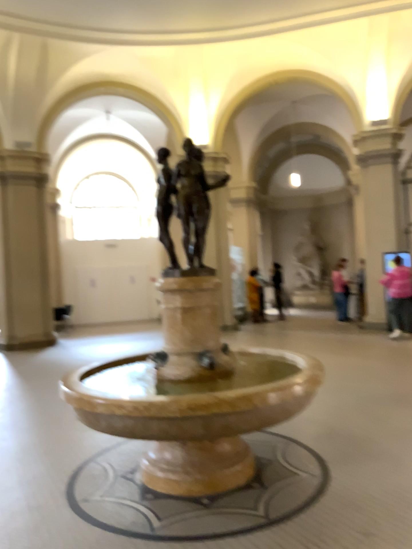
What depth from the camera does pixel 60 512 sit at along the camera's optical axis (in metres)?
3.04

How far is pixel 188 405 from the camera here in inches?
105

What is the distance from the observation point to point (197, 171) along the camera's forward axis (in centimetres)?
347

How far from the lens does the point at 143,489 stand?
328 cm

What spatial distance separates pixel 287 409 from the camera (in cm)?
284

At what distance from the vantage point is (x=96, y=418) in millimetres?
2906

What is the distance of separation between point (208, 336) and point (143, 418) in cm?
93

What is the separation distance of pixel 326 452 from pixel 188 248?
198 centimetres

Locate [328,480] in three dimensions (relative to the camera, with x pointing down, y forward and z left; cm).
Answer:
(145, 325, -85)

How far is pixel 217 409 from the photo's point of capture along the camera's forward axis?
269 cm

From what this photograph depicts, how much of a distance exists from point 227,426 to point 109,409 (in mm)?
714

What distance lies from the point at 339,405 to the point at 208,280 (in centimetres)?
237

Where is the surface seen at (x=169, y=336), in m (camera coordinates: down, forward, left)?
(0.48, 3.48, 0.28)

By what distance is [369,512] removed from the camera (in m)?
2.82

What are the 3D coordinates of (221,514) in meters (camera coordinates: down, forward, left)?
(1.51, 2.89, -0.09)

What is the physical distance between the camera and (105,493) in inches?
128

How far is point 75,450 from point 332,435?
228 centimetres
